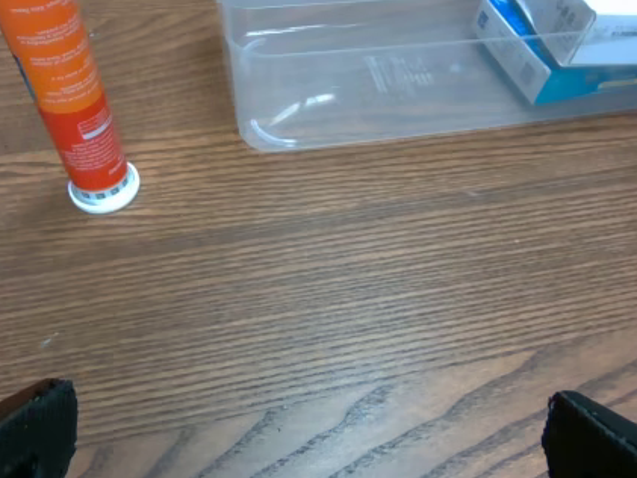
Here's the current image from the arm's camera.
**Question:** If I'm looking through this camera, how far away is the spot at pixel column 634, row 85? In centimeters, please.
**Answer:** 29.1 centimeters

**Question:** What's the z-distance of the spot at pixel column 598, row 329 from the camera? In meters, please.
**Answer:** 0.223 meters

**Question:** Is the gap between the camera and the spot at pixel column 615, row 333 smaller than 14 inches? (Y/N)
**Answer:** Y

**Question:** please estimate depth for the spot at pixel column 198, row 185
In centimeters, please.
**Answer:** 25.4 centimeters

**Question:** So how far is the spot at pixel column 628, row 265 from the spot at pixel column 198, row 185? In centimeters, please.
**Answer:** 22.0 centimeters

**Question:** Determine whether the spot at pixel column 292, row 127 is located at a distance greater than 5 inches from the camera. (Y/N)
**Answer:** Y

